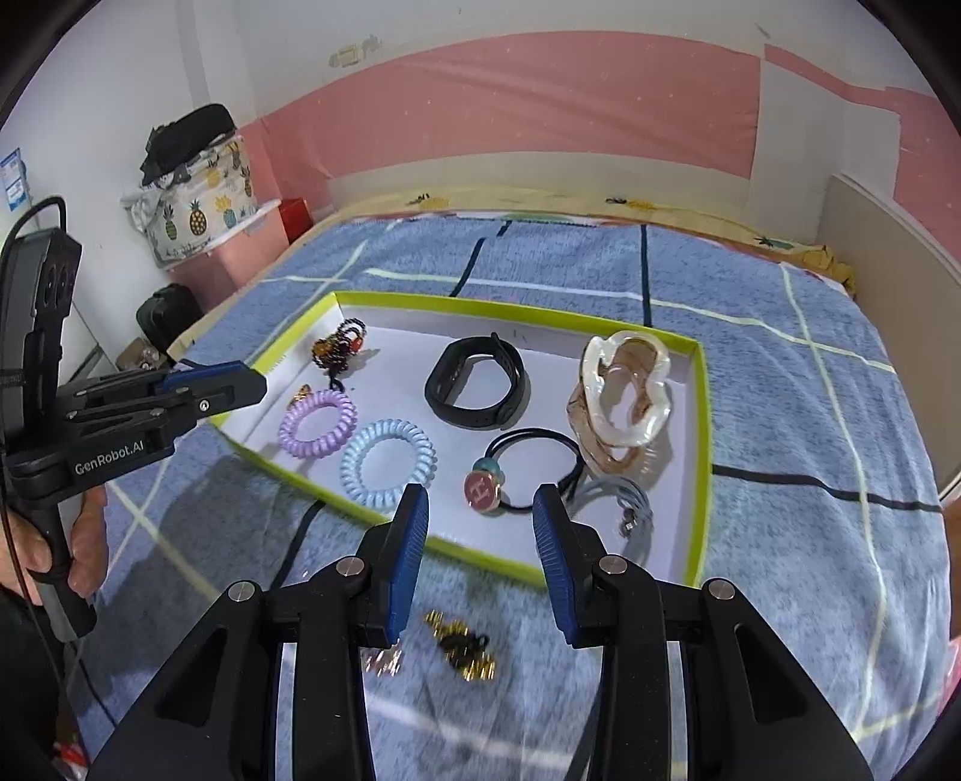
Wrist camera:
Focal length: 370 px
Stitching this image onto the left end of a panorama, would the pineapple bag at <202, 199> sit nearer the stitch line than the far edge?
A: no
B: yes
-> A
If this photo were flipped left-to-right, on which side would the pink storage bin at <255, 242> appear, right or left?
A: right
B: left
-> A
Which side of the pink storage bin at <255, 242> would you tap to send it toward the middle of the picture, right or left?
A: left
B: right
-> A
